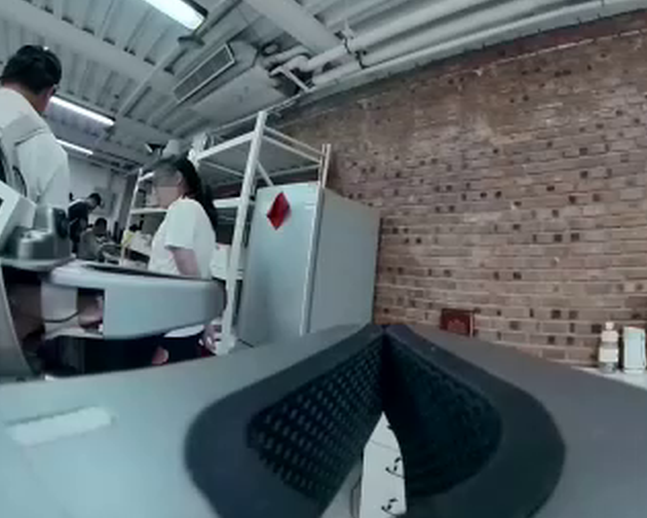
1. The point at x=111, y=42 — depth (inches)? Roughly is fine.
98 in
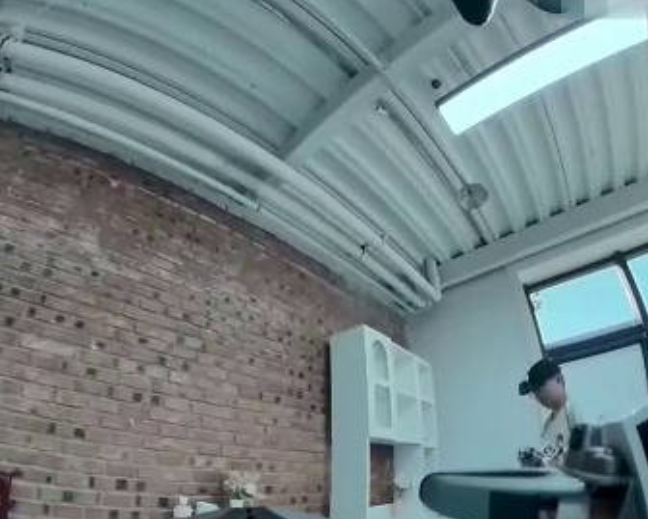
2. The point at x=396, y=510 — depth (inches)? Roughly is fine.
58 in
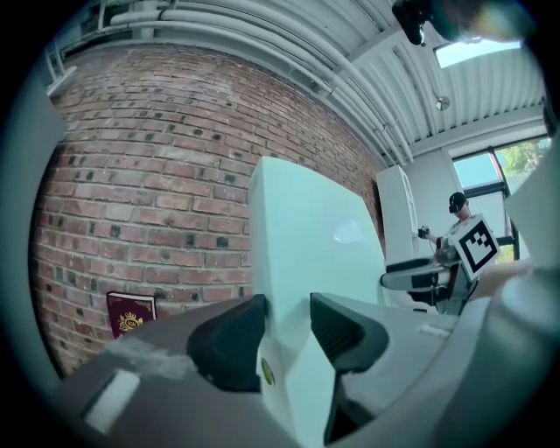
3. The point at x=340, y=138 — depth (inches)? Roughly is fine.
39 in
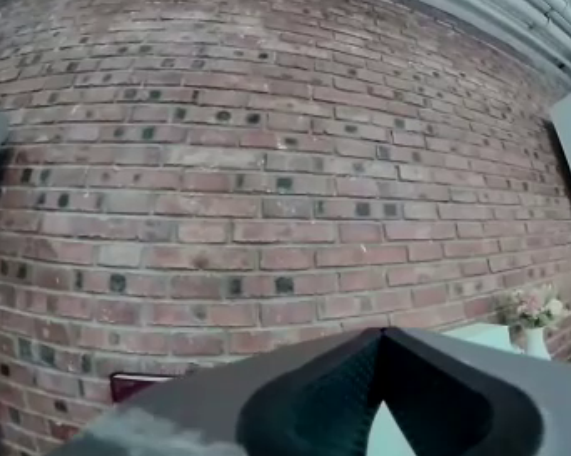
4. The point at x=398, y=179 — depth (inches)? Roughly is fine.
25 in
